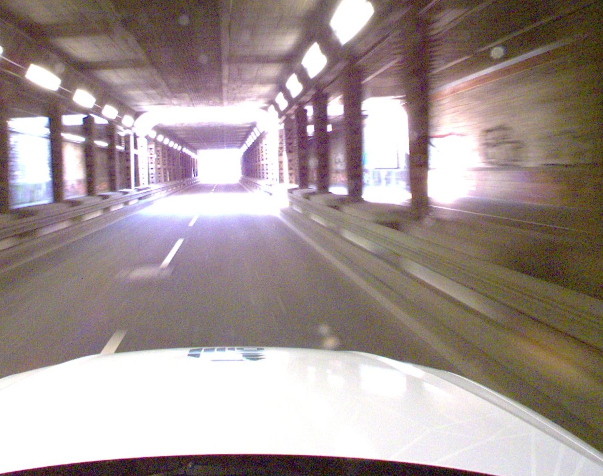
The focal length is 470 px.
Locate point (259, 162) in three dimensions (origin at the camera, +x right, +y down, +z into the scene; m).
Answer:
(-3.63, -6.12, 38.21)

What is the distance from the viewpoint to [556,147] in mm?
13852

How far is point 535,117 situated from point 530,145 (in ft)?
2.68

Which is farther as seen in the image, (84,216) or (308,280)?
(84,216)

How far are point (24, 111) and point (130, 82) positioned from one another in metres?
8.08

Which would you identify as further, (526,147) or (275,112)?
(275,112)

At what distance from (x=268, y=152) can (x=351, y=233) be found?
75.9ft

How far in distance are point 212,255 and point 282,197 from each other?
36.2 ft

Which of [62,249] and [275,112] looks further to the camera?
[275,112]

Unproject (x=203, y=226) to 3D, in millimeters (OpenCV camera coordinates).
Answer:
(-2858, -306, 13167)

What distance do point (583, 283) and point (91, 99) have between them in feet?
49.1

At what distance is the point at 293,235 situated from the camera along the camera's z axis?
11440 mm

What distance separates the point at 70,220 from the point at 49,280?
6.64 metres

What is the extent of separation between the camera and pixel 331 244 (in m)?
9.02

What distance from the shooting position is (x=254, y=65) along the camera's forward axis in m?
13.8

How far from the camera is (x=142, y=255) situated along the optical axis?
8.72 meters

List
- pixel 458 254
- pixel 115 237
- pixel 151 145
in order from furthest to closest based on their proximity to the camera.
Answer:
pixel 151 145 > pixel 115 237 > pixel 458 254

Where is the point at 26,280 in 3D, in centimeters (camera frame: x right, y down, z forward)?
(-424, 68, 675)

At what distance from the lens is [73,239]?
11.3 metres

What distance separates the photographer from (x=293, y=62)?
1389 centimetres

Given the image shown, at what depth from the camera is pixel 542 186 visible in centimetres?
1439

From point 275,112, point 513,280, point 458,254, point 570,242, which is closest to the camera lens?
point 513,280

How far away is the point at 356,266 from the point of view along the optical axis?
7311 mm
